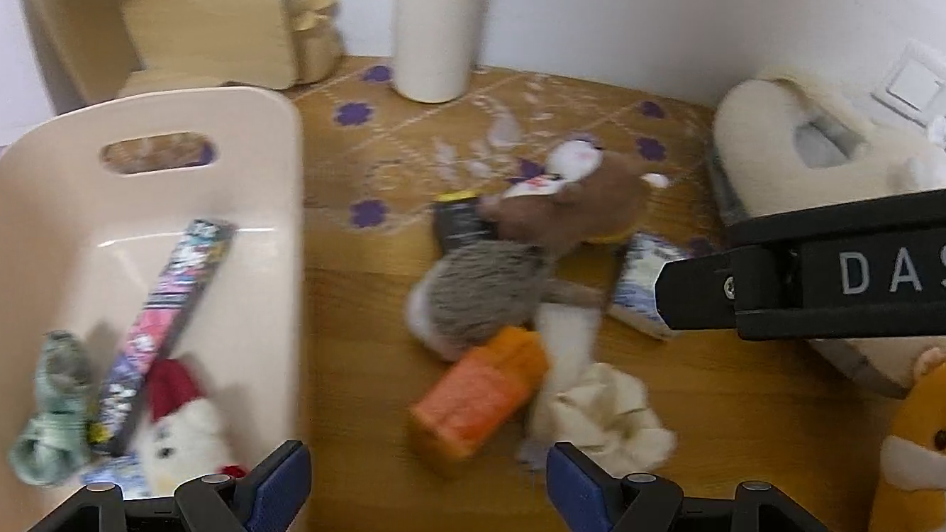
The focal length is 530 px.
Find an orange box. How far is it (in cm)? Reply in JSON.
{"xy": [479, 394], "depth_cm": 25.0}
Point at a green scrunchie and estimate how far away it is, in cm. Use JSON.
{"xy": [53, 415], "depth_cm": 22.7}
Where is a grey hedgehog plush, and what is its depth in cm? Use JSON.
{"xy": [475, 301], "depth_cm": 28.7}
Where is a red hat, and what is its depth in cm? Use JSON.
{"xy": [172, 389], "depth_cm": 27.1}
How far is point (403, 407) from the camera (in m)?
0.298
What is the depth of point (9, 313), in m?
0.243
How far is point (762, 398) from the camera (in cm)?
31.2
